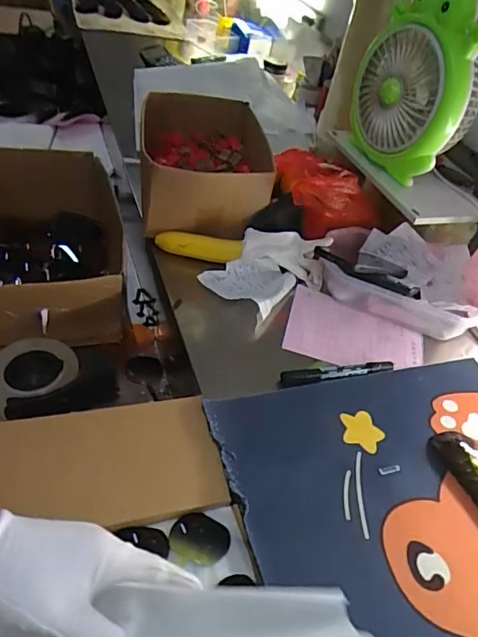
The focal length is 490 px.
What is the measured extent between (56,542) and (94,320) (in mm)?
480

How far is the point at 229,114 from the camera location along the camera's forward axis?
39.89 inches

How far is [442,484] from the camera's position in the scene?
0.565m

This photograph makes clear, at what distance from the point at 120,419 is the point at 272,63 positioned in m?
1.314

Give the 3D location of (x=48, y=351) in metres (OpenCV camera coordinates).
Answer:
(-0.282, 0.049, 0.725)

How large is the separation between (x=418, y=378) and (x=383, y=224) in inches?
10.61

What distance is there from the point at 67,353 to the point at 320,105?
936 mm

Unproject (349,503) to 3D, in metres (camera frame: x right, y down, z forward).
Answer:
(0.120, 0.202, 0.532)

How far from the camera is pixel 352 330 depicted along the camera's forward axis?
72.6 cm

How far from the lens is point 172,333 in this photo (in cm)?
89.1

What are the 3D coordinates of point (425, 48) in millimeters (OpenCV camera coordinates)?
(267, -387, 700)

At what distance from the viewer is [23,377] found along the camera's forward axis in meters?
0.691

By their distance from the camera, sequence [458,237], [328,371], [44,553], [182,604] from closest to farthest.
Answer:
[44,553]
[182,604]
[328,371]
[458,237]

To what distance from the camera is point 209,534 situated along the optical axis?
1.702ft

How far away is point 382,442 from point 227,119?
730 millimetres

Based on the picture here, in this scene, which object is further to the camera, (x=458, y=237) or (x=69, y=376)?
(x=458, y=237)

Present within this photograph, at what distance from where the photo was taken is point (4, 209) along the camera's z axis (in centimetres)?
97.4

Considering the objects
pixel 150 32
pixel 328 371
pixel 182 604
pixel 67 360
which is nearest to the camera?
pixel 182 604

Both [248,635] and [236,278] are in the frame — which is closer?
[248,635]

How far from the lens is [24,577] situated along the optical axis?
0.978 ft

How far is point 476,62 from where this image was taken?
2.211 feet

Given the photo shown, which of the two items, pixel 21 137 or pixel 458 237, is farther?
pixel 21 137

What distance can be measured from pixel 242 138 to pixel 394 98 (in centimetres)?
34.2
